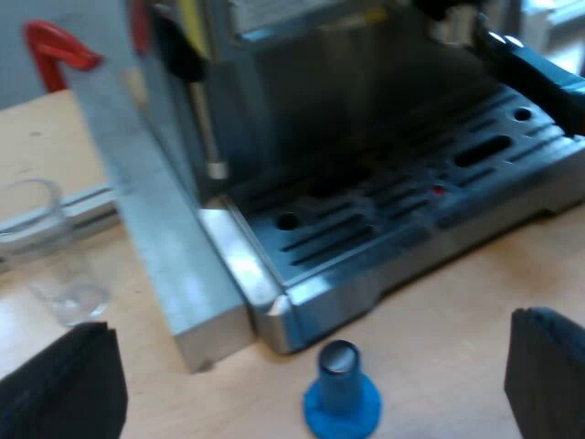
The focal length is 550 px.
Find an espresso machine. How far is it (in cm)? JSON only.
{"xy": [305, 153], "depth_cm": 46.1}
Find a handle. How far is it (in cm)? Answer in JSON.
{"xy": [51, 45], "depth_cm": 63.9}
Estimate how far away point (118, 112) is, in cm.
55.1
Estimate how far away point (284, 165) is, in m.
0.46
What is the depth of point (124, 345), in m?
0.42
